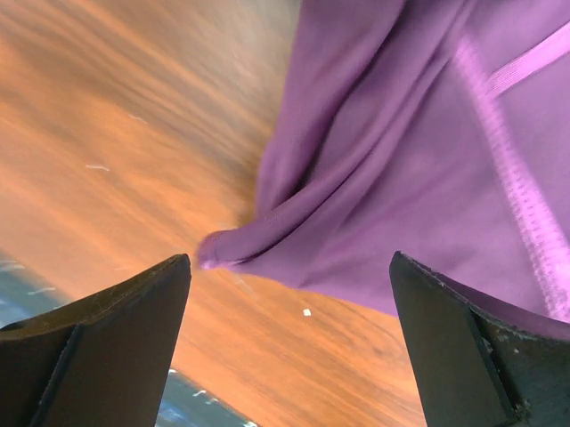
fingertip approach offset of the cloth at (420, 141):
35 millimeters.
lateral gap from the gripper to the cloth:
Right by 54 millimeters.
